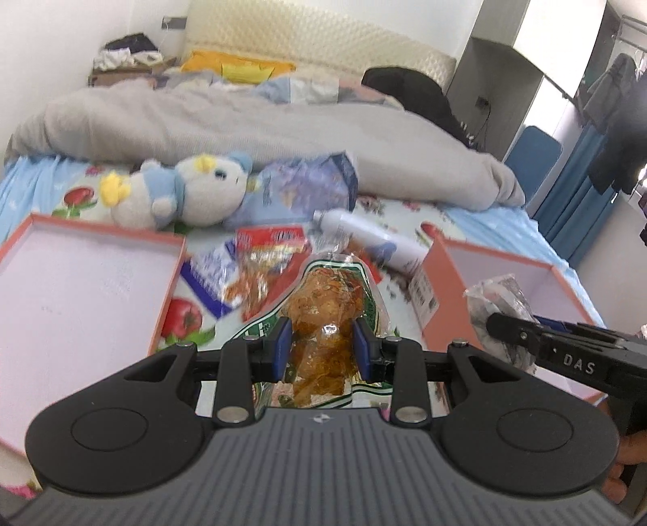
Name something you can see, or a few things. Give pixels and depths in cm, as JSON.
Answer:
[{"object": "blue bag", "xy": [307, 186], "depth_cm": 53.6}, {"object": "white bottle", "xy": [372, 239], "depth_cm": 51.3}, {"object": "blue chair", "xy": [534, 154], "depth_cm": 153.7}, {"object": "pink lid tray", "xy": [81, 291], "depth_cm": 30.6}, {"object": "grey duvet", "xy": [243, 121], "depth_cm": 68.0}]

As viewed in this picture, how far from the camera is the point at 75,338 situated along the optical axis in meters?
0.258

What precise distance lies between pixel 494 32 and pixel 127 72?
2.240m

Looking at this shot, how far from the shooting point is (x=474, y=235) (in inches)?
28.80

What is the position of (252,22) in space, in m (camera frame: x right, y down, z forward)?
(-0.426, -1.406, 1.402)

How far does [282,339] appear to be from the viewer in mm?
113

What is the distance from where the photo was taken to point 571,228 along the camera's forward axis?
1.823 m

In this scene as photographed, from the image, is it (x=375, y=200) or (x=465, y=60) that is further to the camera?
(x=465, y=60)

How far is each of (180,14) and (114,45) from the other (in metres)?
0.491

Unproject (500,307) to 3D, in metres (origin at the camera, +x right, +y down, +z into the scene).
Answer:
(0.137, 0.041, 0.202)

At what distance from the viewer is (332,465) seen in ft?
0.150

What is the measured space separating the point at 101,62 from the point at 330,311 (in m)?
1.923

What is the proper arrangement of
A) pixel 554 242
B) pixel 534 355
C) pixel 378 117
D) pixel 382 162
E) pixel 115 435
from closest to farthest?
1. pixel 115 435
2. pixel 534 355
3. pixel 382 162
4. pixel 378 117
5. pixel 554 242

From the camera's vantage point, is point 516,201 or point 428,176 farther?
point 516,201

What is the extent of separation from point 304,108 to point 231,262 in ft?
2.273

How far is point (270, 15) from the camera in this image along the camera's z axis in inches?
54.88

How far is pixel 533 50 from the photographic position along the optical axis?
1207 millimetres

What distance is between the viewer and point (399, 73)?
1.158 metres
